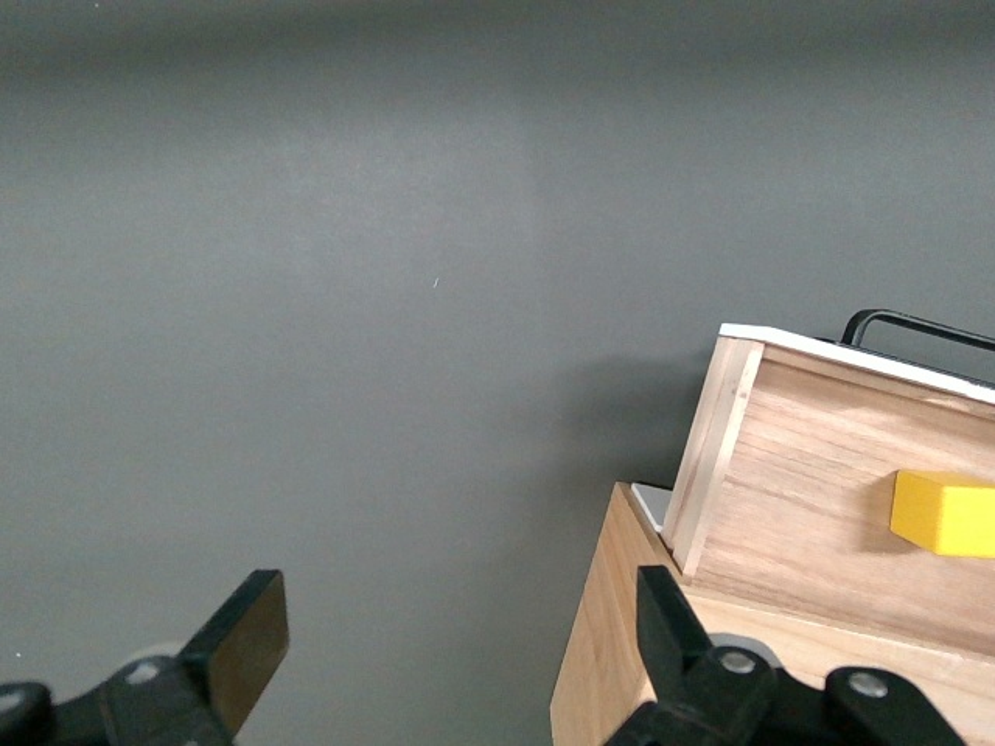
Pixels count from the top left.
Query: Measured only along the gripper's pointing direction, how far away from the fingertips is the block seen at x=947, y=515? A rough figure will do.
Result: About 227 mm
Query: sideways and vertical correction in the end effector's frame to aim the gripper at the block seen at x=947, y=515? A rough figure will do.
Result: 304 mm right, 47 mm down
